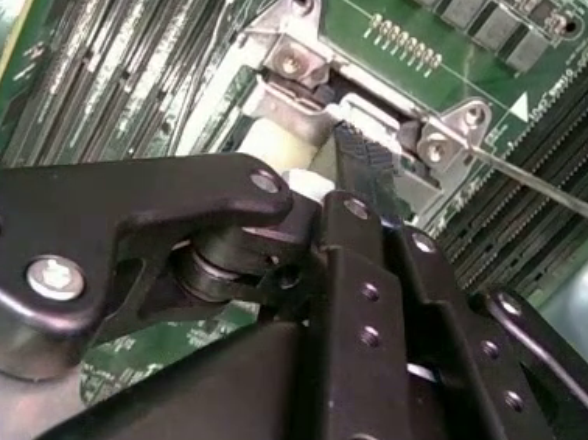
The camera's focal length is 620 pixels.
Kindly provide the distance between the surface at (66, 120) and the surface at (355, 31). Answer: 8.0 centimeters
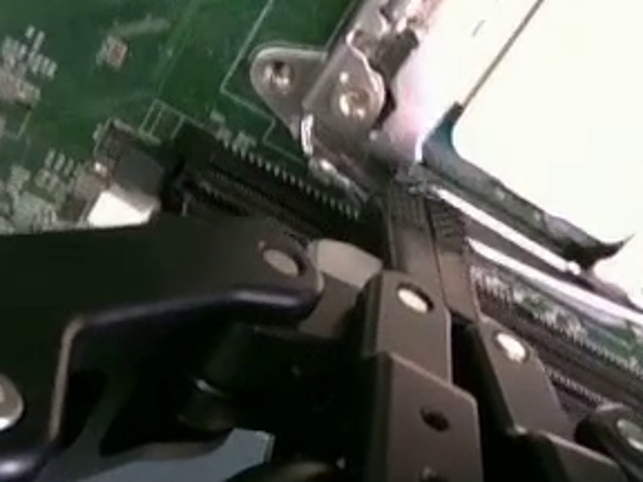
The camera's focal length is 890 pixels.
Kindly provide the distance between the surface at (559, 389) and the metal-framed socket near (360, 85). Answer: 8.0 centimeters
